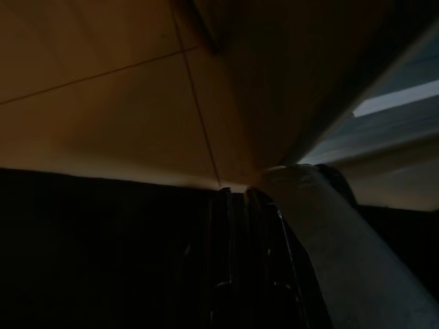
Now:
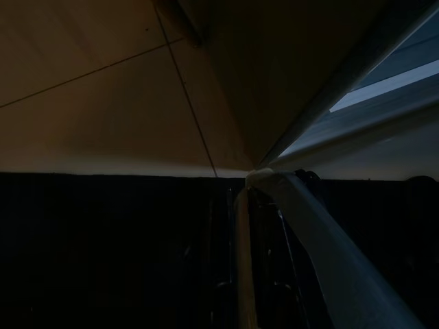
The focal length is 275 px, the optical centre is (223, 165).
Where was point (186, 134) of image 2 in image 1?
[192, 143]
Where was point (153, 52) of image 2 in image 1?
[167, 58]
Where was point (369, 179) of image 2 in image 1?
[387, 206]
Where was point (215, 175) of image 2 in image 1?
[219, 188]
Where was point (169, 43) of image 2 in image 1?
[184, 51]
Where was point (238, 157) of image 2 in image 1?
[246, 172]
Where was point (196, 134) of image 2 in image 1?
[203, 144]
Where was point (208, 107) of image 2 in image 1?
[219, 117]
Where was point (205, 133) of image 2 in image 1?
[213, 143]
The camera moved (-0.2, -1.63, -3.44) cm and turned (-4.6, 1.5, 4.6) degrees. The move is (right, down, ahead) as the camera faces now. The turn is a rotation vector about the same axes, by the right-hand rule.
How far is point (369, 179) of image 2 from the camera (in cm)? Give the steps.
In image 1: (387, 206)
Lens distortion: small
Without the rotation = (387, 206) rotated by (4.6, -1.5, -4.6) degrees = (378, 171)
Disparity in x = 378 - 369 = 9 px, too small to triangulate
Depth by eye ≈ 49.9 cm
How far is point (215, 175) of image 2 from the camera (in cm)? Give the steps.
In image 1: (219, 188)
Lens distortion: small
Without the rotation = (219, 188) rotated by (4.6, -1.5, -4.6) degrees = (213, 166)
Disparity in y = 166 - 175 = -9 px, too small to triangulate
Depth by eye ≈ 54.3 cm
